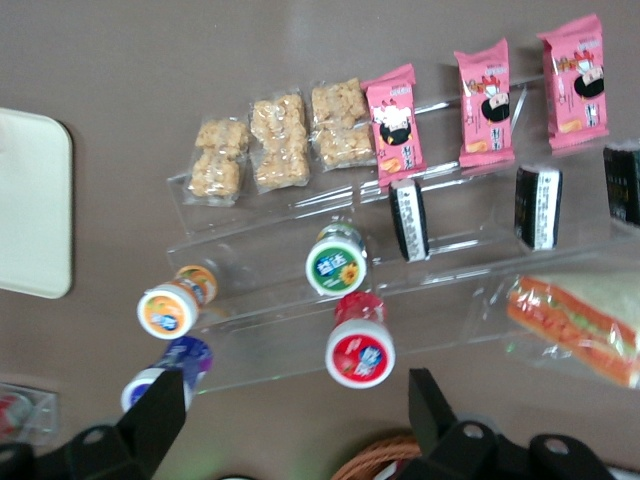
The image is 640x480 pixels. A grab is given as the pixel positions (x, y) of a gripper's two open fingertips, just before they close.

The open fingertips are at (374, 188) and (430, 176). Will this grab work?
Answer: Yes

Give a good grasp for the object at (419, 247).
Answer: [[383, 221], [432, 213]]

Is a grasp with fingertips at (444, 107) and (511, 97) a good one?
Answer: Yes

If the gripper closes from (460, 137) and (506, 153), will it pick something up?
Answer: No

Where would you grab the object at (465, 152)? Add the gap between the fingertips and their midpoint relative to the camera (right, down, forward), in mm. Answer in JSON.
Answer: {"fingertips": [[443, 123], [513, 96]], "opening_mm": 80, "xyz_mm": [173, -147, 432]}

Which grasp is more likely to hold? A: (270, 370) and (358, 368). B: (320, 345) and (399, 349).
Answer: B

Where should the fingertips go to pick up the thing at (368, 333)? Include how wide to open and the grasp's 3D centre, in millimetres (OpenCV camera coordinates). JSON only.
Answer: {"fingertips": [[317, 340], [404, 342]], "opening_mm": 75, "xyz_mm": [31, 88, 335]}

